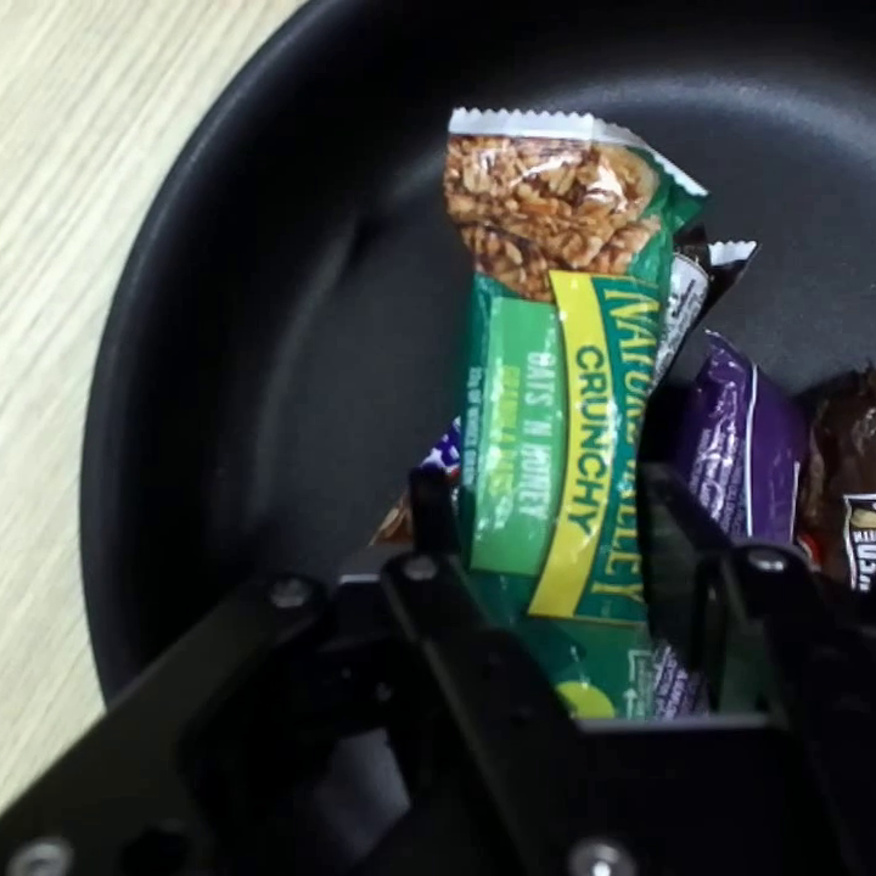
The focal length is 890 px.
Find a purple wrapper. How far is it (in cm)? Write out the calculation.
Location: (743, 424)
Edges: (680, 429), (804, 446)
Span in the image = √((804 - 680)² + (446 - 429)²) = 125 px
True span ≈ 2.9 cm
Distance = focal length × true span / span in the image = 890 × 2.9 / 125 = 20.6 cm
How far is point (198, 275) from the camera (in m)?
0.192
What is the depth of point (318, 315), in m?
0.235
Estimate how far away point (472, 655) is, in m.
0.099
